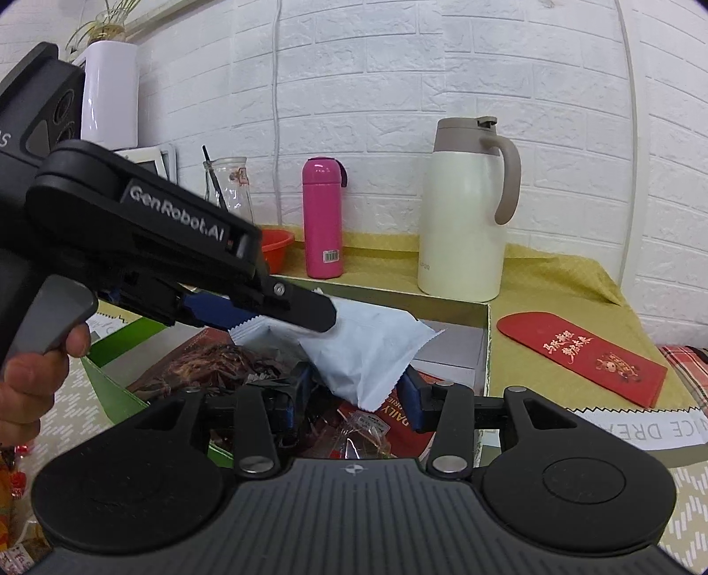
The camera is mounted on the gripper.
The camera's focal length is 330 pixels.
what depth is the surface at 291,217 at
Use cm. Around 62.5 cm.
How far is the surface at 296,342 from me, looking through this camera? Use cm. It's roughly 13.8 cm from the lens.
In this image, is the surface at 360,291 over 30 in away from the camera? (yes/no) No.
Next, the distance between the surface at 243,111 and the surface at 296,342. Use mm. About 617 mm apart.
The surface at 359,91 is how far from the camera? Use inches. The camera is 19.7 in from the surface at 359,91.
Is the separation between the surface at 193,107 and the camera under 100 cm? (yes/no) Yes.
